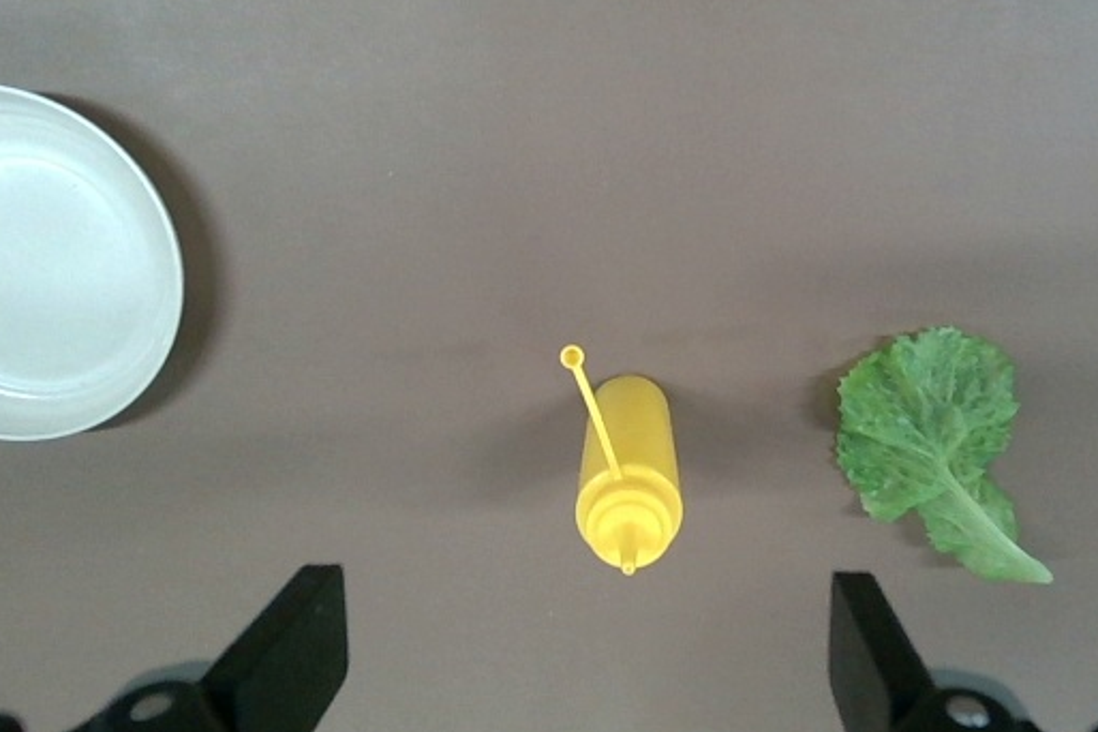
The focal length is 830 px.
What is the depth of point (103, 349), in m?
0.478
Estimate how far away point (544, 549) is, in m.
0.521
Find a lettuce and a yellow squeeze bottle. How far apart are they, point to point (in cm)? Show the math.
Lettuce: pixel (927, 403), depth ~ 49.1 cm
Yellow squeeze bottle: pixel (628, 482), depth ~ 36.4 cm
Offset in the image plane ~ 17.6 cm
Depth offset = 49.1 - 36.4 = 12.7 cm
Straight-line distance = sqrt(offset in the image plane**2 + depth offset**2) = sqrt(17.6**2 + 12.7**2) = 21.7 cm
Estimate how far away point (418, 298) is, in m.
0.486
